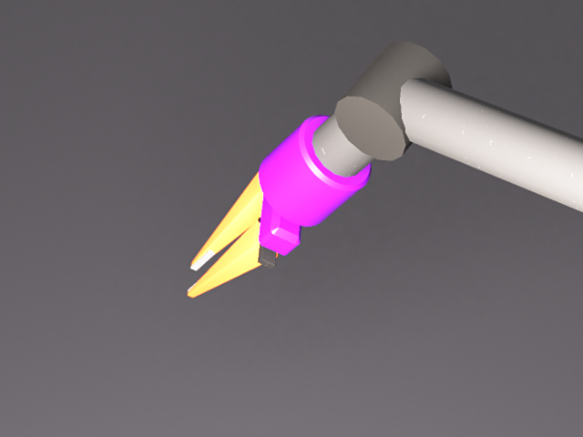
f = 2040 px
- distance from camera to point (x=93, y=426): 1.8 m.
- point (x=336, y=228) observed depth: 2.0 m.
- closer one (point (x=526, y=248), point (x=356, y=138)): Point (x=356, y=138).
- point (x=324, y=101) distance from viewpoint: 2.1 m.
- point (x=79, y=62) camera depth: 2.1 m.
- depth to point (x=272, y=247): 1.5 m.
